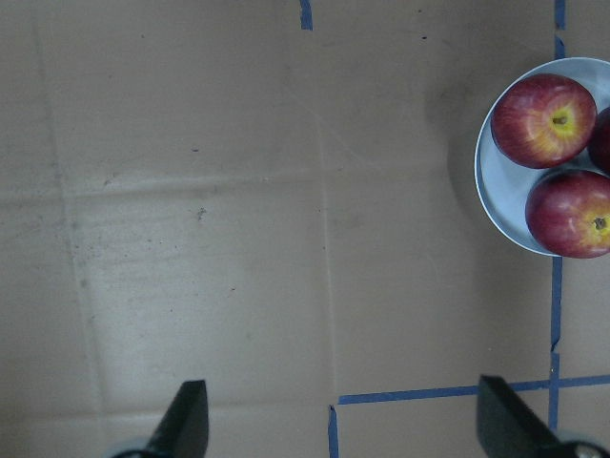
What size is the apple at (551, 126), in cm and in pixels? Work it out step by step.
Actual size ~ 7.7 cm
Edges: (506, 92), (582, 149)
Apparent size = sqrt((582 - 506)**2 + (149 - 92)**2) = 95 px
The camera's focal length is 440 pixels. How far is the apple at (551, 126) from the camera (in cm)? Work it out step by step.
Distance from the camera = focal length * actual size / apparent size = 440 * 7.7 / 95 = 35.7 cm
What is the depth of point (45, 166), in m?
0.427
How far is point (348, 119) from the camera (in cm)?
42.4
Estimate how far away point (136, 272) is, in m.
0.445
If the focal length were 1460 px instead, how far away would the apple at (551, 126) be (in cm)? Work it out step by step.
Distance from the camera = focal length * actual size / apparent size = 1460 * 7.7 / 95 = 118.3 cm
